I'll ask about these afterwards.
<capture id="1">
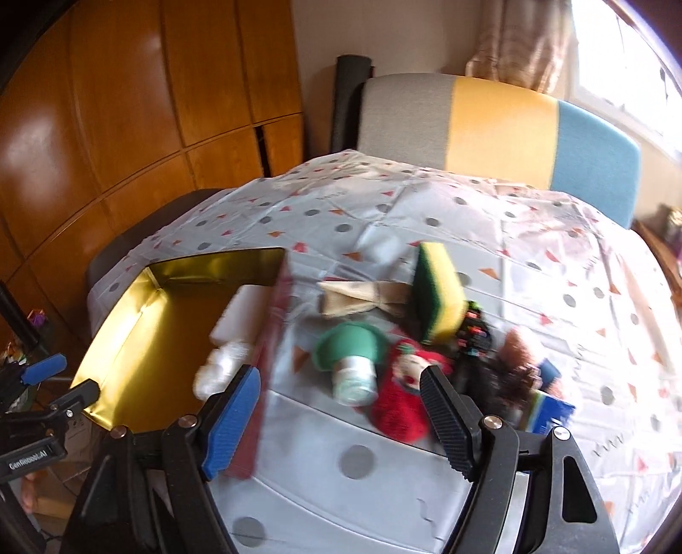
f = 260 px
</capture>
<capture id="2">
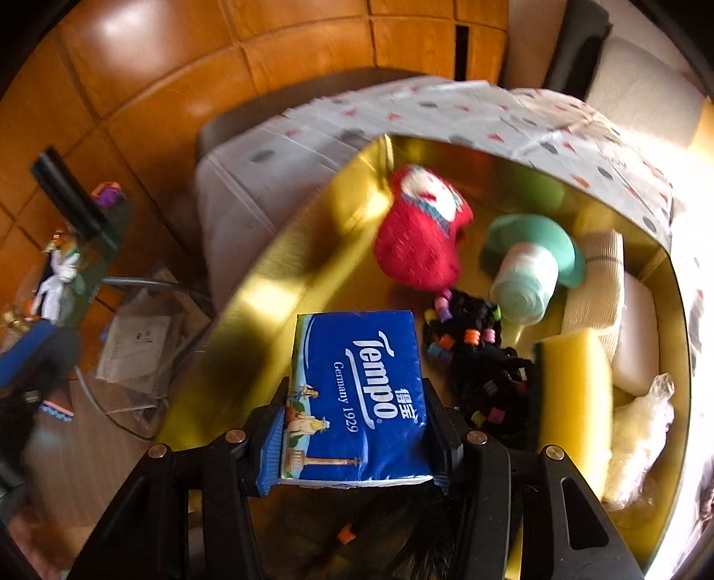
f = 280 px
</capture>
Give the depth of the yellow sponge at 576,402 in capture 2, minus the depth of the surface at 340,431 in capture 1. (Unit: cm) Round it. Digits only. -14
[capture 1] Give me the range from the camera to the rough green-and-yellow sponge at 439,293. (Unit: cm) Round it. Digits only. 23
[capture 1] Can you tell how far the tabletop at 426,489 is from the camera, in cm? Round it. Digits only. 17
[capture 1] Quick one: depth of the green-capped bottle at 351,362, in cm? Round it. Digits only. 23
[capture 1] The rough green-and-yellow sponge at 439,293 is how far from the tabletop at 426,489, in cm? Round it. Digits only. 18
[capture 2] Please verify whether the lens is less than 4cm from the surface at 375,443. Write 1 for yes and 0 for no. 0
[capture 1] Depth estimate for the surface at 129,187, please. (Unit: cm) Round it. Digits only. 66
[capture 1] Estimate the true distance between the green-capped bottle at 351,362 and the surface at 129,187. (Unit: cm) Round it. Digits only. 100
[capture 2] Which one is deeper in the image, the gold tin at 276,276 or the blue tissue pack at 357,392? gold tin
